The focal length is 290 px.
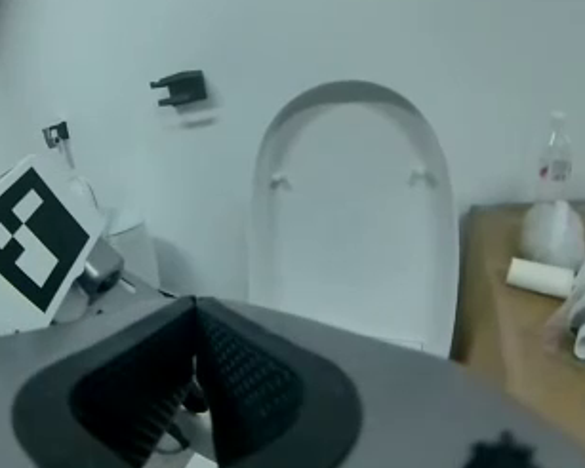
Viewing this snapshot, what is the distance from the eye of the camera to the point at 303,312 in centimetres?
64.1

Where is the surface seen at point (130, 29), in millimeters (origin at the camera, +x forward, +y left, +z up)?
(794, 596, 783)

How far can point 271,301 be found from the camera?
64.1cm

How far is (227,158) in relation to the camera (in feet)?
3.011

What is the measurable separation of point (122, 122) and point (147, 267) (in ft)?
2.157

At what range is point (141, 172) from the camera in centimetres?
113.9

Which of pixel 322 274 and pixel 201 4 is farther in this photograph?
pixel 201 4

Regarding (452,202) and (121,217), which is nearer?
(452,202)

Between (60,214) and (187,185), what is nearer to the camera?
(60,214)

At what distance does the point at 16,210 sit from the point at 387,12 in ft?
2.501

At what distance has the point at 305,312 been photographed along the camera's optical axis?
0.639 metres

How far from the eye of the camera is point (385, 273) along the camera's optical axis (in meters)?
0.562

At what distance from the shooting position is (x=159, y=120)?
0.958 metres

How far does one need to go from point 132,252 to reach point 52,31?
137.1 centimetres

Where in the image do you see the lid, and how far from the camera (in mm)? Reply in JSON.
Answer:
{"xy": [351, 208], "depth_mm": 546}

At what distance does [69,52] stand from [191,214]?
1.112 m

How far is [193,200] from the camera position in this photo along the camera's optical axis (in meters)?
1.079

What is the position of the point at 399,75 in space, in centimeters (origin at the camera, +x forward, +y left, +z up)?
(61.7, -26.9, 35.1)
